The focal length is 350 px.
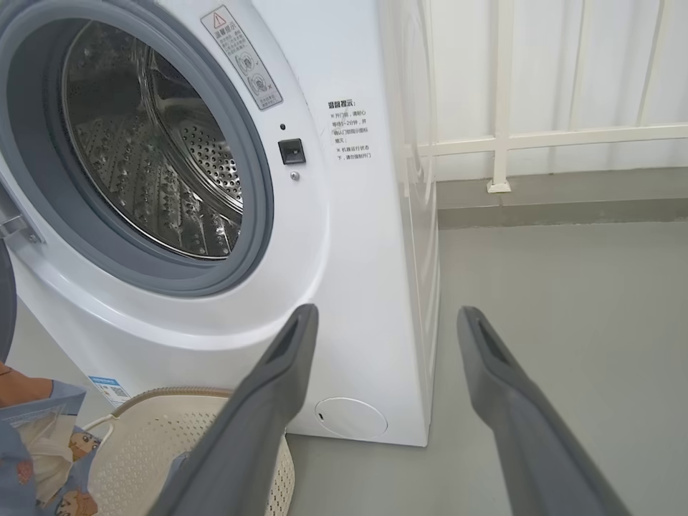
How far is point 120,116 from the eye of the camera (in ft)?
1.76

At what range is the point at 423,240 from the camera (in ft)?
1.41

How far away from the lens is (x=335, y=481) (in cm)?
50.6

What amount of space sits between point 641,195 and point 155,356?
117.1cm

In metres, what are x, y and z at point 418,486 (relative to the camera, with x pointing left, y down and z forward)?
(-0.100, 0.311, 0.474)

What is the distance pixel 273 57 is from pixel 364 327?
0.27 meters

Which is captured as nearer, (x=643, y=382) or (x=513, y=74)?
(x=643, y=382)

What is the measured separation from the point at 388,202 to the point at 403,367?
8.00 inches

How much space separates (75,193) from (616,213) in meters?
1.17

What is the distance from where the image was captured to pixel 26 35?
32.6 centimetres

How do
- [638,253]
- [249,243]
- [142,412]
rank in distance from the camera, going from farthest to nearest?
[638,253] → [142,412] → [249,243]

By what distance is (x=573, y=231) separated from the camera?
3.046 feet

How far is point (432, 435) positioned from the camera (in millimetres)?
528

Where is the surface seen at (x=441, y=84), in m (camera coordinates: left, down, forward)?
(-0.269, -0.483, 0.959)

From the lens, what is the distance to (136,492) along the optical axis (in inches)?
20.60

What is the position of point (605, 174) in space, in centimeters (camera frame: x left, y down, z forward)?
(-80.4, -25.8, 101.3)

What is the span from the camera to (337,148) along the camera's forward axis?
285mm

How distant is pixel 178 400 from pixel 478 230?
0.86 metres

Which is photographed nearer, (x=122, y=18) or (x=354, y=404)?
(x=122, y=18)

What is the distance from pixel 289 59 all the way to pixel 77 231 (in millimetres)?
367

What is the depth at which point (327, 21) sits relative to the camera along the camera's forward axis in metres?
0.24

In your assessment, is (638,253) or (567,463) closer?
(567,463)

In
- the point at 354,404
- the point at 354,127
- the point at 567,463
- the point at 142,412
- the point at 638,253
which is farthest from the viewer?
the point at 638,253
